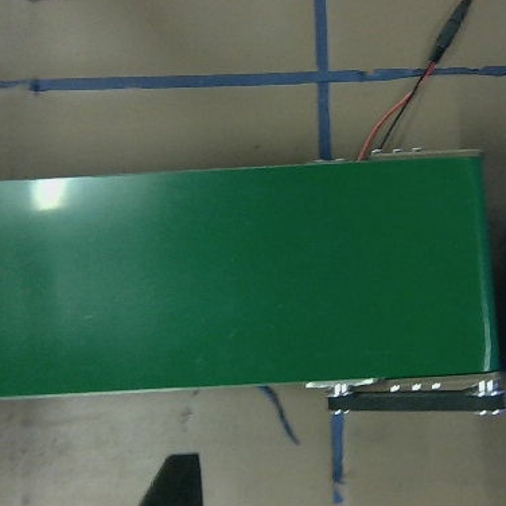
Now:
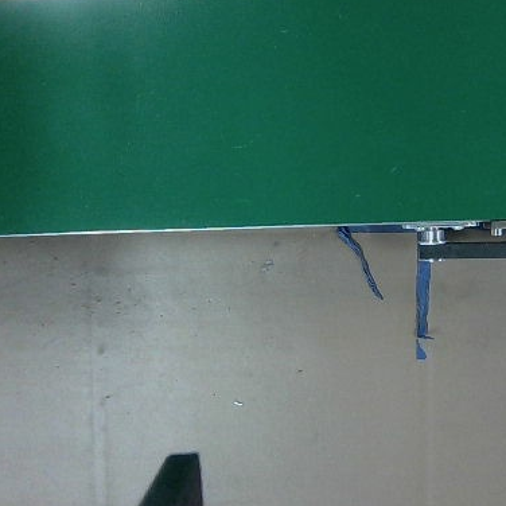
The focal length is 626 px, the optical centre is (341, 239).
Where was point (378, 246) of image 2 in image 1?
[292, 393]
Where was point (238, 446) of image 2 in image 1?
out of view
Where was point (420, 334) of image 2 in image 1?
[336, 478]
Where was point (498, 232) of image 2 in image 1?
[395, 388]
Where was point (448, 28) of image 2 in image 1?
[342, 202]
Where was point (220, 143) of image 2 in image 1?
[133, 309]
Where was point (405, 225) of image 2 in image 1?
[307, 383]
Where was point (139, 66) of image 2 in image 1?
[59, 240]
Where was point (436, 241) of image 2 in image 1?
[342, 393]
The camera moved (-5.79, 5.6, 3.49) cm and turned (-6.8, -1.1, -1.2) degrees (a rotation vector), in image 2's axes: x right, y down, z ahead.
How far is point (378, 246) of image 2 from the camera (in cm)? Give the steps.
Match in image 1: (292, 393)
Lens distortion: small
With the camera's turn undone = (292, 393) rotated by (6.8, 1.1, 1.2) degrees = (303, 315)
Parallax in x = 303 - 378 = -75 px
Pixels from centre = 303 - 341 = -38 px
Depth = (focal length * move right - pixels from centre * move ahead) / parallax = (626 * (-5.79) - (-38) * 3.49) / (-75) = (-3624.54 - (-132.62)) / (-75) = -3491.92 / (-75) = 46.6 cm
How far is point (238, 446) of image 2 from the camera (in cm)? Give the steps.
Match in image 1: out of view, so can't triangulate
Depth by eye ≈ 47.8 cm
